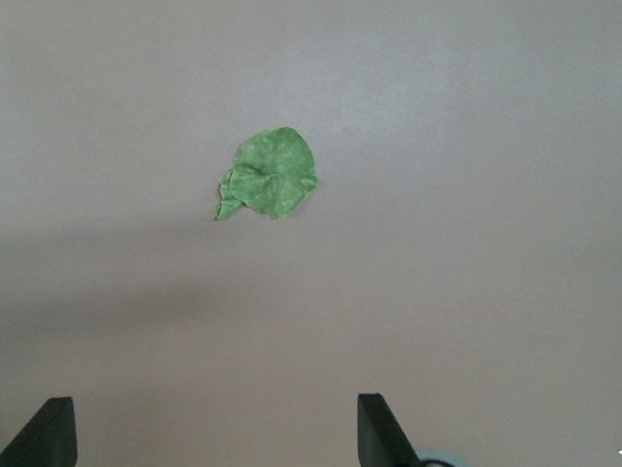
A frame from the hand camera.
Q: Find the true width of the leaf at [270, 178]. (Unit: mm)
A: It measures about 110 millimetres.
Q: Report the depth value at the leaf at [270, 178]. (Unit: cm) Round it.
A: Its depth is about 60 centimetres.
